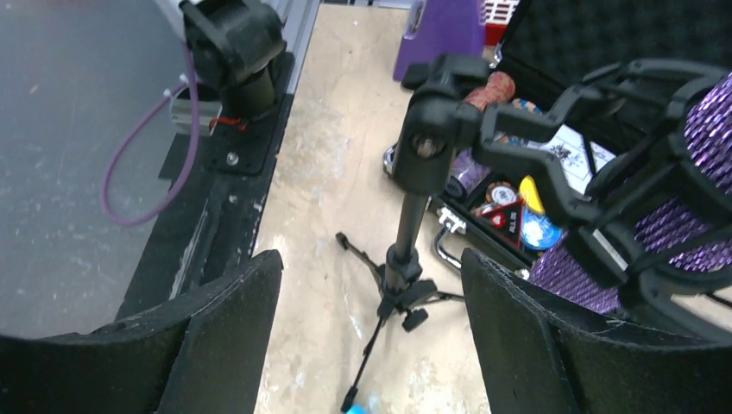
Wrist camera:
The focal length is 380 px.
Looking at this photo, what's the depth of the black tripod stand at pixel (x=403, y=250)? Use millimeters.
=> 202
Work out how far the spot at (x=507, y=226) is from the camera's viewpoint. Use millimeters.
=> 389
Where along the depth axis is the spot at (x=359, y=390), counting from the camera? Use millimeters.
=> 337
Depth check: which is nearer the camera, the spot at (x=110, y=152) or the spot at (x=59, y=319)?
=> spot at (x=59, y=319)
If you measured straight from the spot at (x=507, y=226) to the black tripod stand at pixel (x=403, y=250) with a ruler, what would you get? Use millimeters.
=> 224
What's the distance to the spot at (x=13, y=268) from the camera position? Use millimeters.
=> 376
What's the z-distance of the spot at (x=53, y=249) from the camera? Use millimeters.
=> 385
